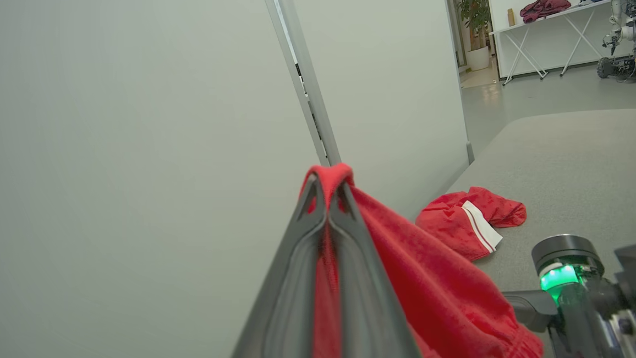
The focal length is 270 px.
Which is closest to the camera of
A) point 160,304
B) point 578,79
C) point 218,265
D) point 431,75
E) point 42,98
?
point 42,98

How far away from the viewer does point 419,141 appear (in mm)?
1142

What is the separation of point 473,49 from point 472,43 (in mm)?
88

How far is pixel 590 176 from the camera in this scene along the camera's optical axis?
636 mm

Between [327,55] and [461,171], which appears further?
[461,171]

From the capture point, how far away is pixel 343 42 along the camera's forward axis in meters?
0.85

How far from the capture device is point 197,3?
1.865 ft

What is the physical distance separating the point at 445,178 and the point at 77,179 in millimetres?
1358

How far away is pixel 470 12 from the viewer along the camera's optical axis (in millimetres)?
3641

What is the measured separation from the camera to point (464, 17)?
3722mm

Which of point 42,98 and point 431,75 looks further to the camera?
point 431,75

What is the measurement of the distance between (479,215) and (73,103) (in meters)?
0.83

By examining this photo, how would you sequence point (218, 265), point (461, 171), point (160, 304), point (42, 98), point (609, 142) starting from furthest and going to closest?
point (461, 171)
point (609, 142)
point (218, 265)
point (160, 304)
point (42, 98)

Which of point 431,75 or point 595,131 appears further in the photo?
point 431,75

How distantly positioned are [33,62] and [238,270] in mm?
570

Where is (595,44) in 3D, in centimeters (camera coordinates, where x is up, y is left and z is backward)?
(138.2, -285.0, -254.8)

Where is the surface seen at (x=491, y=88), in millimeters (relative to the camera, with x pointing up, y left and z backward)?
(1167, -2238, -3366)

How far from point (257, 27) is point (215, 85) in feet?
0.63

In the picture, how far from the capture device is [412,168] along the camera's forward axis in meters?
1.13

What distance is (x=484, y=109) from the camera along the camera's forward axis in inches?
109.93

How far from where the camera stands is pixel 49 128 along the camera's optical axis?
0.43 metres

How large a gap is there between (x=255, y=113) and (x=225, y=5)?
24.8cm

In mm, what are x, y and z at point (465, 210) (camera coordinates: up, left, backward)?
(-71, -335, -591)
